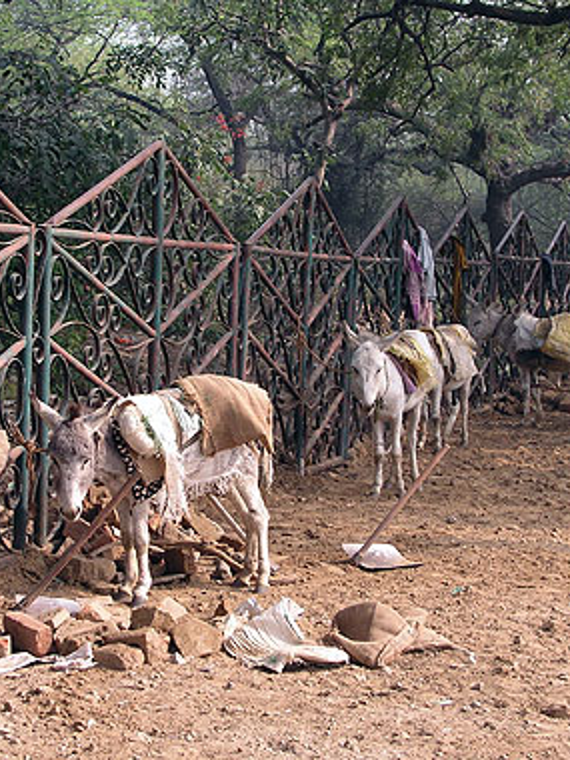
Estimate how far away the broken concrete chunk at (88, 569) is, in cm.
753.9
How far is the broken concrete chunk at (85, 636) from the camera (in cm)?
622.9
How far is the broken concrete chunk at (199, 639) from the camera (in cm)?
624.6
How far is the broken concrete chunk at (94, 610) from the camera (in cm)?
653.1
